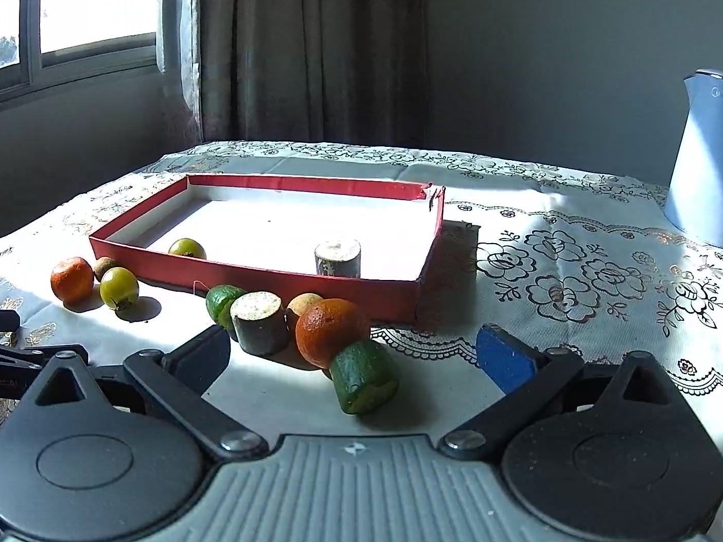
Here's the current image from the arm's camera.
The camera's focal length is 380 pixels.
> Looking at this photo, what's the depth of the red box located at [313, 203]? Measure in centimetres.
43.5 cm
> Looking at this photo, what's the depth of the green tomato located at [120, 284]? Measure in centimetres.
25.9 cm
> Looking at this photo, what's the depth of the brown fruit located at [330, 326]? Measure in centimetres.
20.4 cm
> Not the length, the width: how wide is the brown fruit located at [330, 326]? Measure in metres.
0.042 m
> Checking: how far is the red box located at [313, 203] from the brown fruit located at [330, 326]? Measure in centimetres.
24.8 cm
